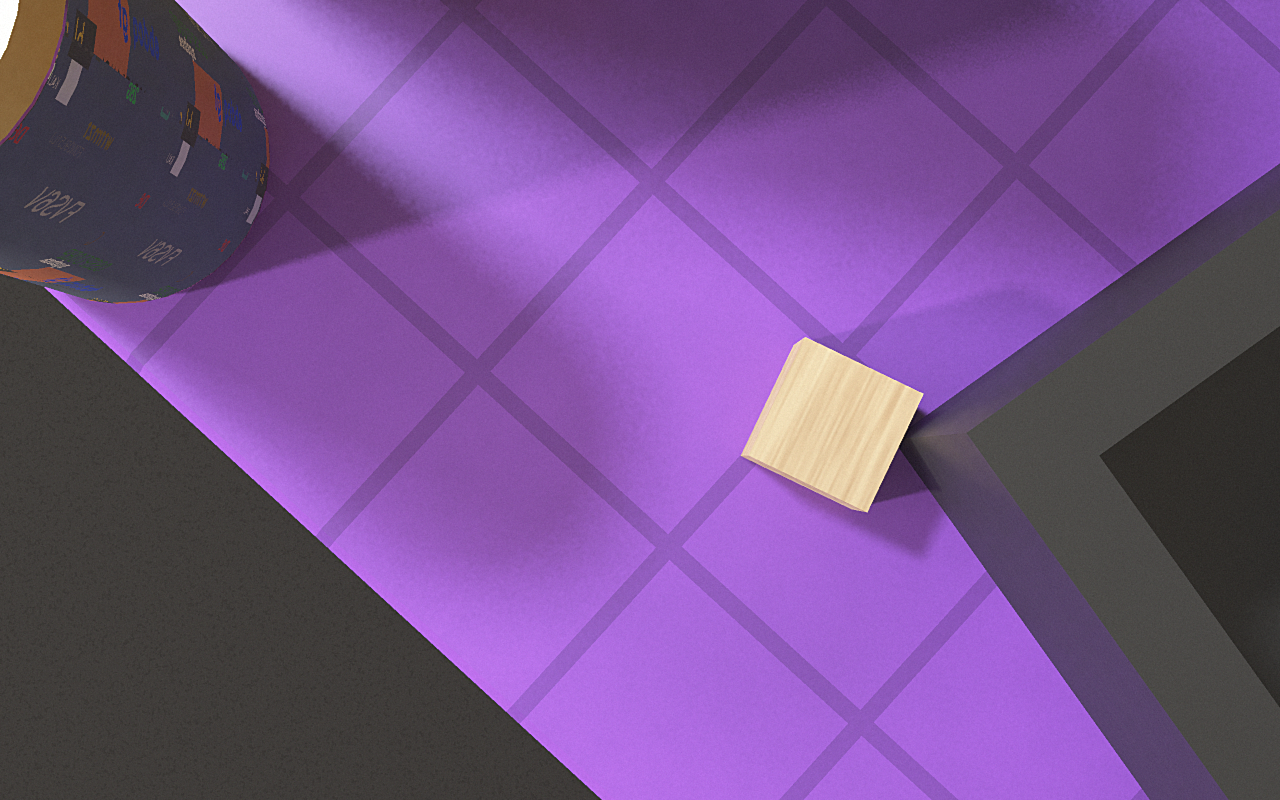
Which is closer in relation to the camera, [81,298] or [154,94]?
[154,94]

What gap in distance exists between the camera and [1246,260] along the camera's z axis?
275 millimetres

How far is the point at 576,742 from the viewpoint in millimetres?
346

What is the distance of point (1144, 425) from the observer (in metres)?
0.346

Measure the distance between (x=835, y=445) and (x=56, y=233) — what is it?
0.134 meters

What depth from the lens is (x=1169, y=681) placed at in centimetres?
27.3

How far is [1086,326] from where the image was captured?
0.997ft

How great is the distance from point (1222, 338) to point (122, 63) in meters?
0.157

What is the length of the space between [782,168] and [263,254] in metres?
0.096

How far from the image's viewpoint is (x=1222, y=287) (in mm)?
275

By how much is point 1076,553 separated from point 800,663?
0.085m

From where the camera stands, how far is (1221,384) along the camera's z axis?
346 mm

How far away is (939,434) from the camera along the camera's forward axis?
0.298 meters

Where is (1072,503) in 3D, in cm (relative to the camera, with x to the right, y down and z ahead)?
(6.2, 1.5, 27.3)

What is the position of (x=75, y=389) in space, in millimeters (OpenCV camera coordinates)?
(-331, -6, 1118)

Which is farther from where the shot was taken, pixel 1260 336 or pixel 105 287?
pixel 105 287

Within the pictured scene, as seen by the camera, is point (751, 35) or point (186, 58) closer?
point (186, 58)
